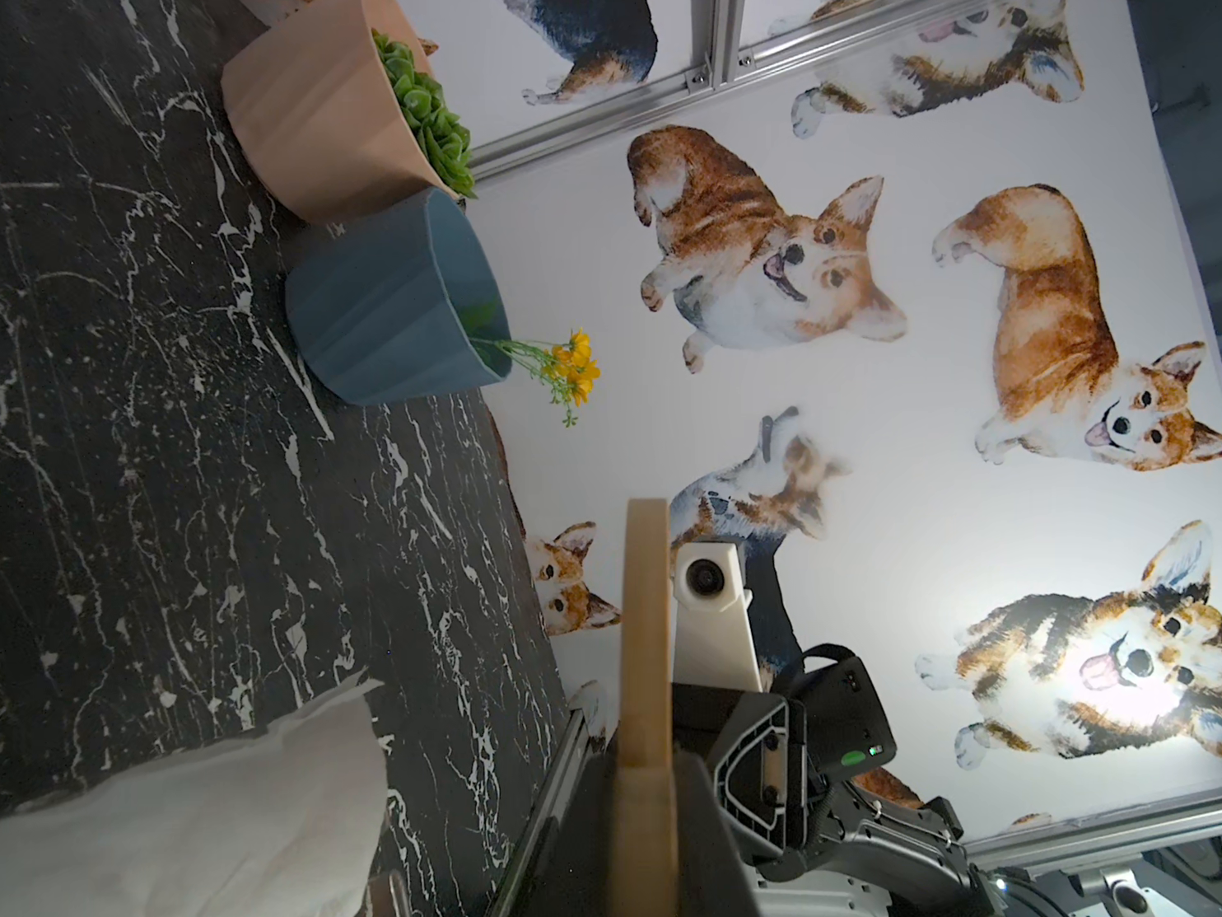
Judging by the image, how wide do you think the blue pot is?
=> 0.160 m
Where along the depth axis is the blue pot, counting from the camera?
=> 0.361 m
